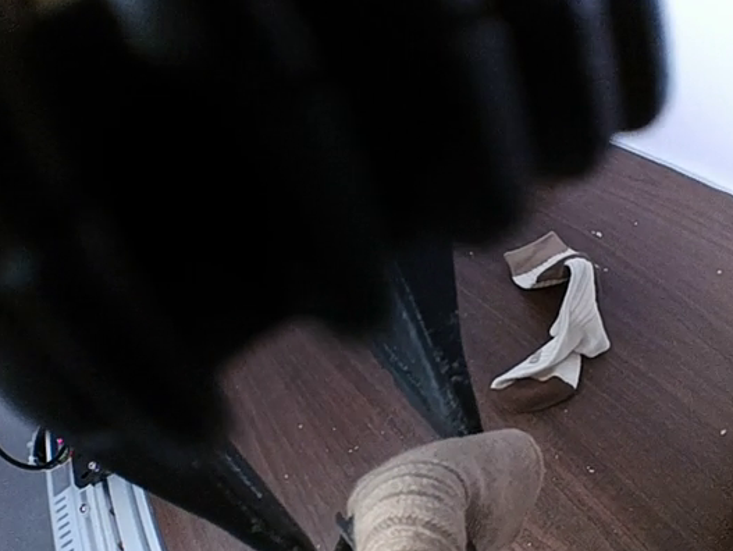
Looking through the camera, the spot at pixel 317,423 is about 0.396 m away.
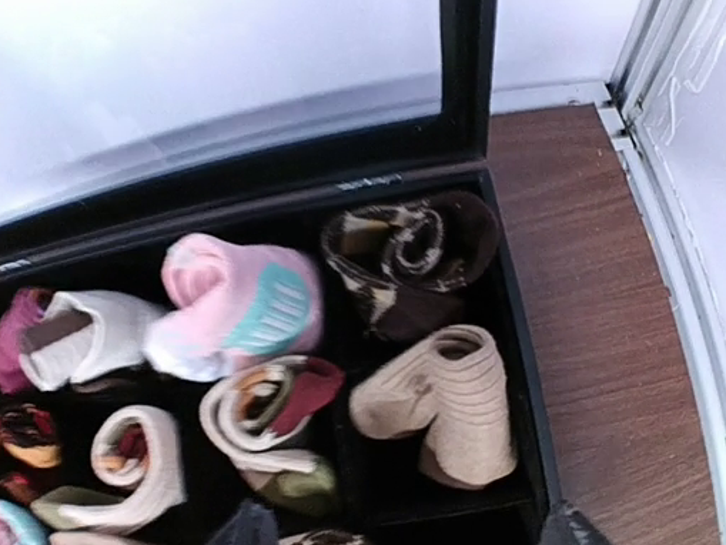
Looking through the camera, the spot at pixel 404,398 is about 0.224 m away.
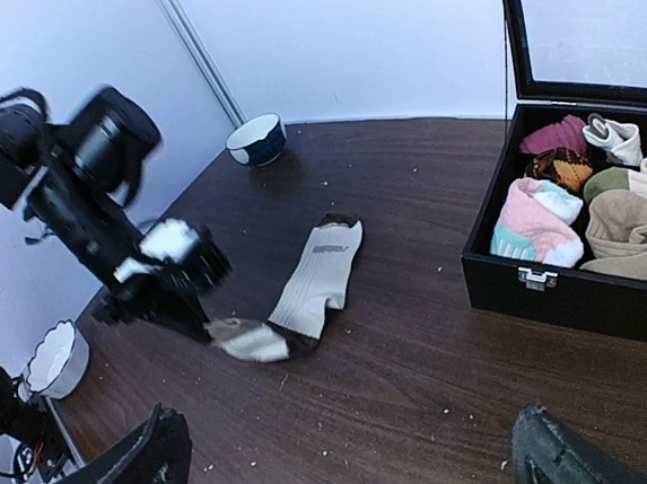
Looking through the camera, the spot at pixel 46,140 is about 0.239 m away.
